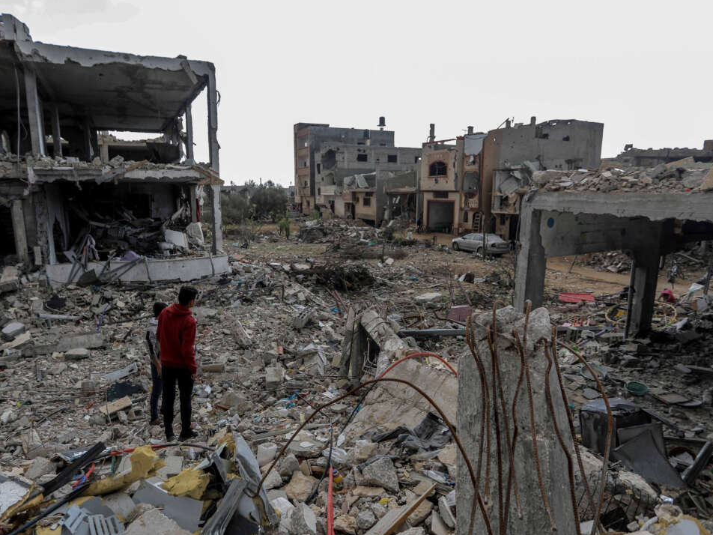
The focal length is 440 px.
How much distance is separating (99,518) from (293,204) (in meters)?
52.1

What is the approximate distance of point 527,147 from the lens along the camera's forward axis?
88.1 ft

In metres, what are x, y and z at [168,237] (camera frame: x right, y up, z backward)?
(-6.77, 1.07, -15.50)

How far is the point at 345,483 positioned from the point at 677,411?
586 centimetres

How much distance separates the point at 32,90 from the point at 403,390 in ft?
46.8

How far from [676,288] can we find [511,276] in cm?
623

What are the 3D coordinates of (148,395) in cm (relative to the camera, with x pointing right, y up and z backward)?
(-341, -209, -703)

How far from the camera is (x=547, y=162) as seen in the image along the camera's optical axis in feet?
90.2

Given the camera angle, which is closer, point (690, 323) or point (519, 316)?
point (519, 316)

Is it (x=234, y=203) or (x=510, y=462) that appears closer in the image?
(x=510, y=462)

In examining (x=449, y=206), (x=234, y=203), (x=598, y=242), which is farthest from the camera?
(x=234, y=203)

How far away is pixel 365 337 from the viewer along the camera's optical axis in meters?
7.03

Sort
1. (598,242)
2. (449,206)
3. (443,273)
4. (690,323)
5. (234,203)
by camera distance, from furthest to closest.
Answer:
(234,203) > (449,206) > (443,273) > (690,323) > (598,242)

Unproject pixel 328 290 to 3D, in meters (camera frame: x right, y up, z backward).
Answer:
(-0.97, -0.76, -14.68)

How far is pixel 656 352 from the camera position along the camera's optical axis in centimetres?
953

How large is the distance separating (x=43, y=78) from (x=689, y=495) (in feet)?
60.3

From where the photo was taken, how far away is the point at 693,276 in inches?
758

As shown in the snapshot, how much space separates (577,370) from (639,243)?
3357mm

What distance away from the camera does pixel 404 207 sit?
1378 inches

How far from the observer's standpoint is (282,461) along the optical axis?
432cm

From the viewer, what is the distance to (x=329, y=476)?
395 centimetres

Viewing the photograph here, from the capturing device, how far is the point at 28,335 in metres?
9.35

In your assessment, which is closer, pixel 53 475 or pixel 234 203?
pixel 53 475
